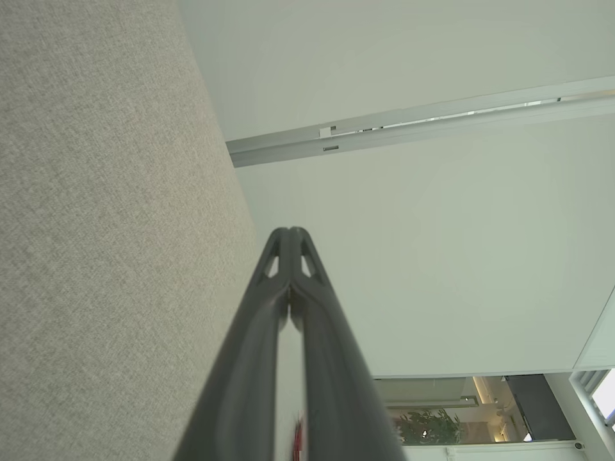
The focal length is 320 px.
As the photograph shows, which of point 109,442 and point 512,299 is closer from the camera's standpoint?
point 109,442

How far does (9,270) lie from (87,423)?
0.09m

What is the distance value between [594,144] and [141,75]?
0.85m

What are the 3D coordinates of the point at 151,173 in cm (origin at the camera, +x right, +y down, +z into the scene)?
(-11.5, -4.3, 22.1)

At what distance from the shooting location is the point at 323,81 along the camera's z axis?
609 millimetres

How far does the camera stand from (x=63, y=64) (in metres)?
0.15

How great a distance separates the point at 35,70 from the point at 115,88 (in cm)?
5.7

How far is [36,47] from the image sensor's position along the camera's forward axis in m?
0.14

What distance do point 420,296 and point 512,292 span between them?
25.0cm

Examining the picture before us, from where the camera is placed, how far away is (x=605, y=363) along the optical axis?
1.13 metres

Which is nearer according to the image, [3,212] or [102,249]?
[3,212]

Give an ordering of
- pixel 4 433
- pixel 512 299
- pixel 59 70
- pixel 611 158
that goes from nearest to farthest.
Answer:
pixel 4 433 < pixel 59 70 < pixel 611 158 < pixel 512 299

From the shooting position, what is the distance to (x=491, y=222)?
0.80 m

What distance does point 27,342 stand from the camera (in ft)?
0.41

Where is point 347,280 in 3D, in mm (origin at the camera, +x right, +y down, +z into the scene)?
(121, 145, 956)

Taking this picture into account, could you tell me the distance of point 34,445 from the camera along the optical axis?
0.13m

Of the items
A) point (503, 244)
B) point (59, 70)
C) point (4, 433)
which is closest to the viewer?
point (4, 433)

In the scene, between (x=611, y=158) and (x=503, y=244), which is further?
(x=503, y=244)

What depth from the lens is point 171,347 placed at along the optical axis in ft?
0.74

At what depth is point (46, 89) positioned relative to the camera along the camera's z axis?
14.1cm

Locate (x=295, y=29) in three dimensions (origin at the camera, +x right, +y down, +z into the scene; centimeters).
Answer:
(-2.1, -37.0, 55.4)

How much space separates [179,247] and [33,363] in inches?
5.11

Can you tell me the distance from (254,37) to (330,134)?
243mm
